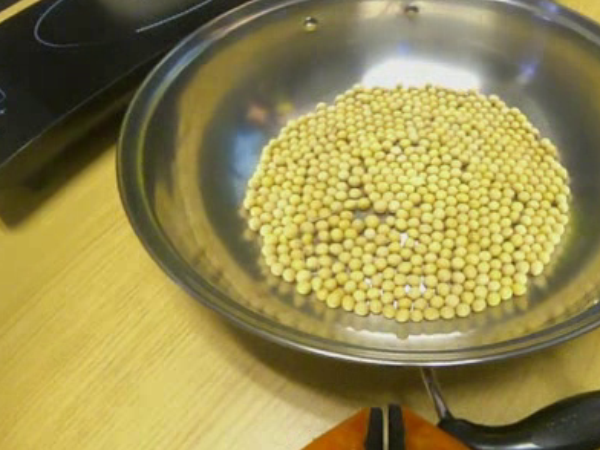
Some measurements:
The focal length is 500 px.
### What distance separates the point at [306, 227] from the camera in inches? Digits only.
9.5

### Is the point at [227, 164] less than 20 inches out from the lens? (Y/N)
Y.

### What's the depth to the point at [372, 357] in inches? Digits only.
5.3

### Which has the larger distance to the camera, the point at [568, 100] or the point at [130, 48]?
point at [130, 48]

